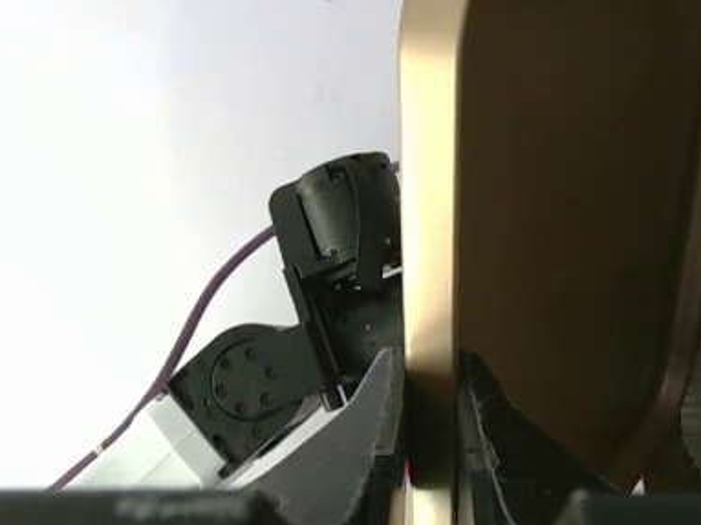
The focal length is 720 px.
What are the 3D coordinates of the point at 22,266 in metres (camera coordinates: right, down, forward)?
(-0.263, 0.003, 0.616)

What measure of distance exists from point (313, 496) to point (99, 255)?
1.825 ft

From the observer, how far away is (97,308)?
61.0cm

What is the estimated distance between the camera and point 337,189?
0.371 meters

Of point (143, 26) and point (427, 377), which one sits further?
point (143, 26)

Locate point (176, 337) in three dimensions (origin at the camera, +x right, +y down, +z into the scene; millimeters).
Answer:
(-138, 61, 598)

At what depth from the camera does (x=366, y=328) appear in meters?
0.365

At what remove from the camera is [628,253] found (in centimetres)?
22.5

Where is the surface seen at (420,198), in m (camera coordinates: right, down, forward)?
(0.011, -0.010, 0.114)

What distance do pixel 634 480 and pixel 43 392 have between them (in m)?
0.545

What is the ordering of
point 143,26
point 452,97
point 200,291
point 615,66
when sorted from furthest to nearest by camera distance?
point 200,291, point 143,26, point 615,66, point 452,97

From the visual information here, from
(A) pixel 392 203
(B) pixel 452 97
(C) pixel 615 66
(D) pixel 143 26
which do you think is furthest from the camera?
(D) pixel 143 26

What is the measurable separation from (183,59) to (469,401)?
0.475 m

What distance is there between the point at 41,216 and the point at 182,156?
13.4 centimetres

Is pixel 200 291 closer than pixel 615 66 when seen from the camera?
No

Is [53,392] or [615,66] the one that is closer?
[615,66]

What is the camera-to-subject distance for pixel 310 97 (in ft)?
1.693

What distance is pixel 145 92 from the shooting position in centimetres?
54.7

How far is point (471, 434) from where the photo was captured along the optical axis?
0.096 meters

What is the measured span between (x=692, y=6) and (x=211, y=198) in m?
0.413

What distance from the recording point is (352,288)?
37.1cm

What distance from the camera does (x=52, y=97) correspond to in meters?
0.568
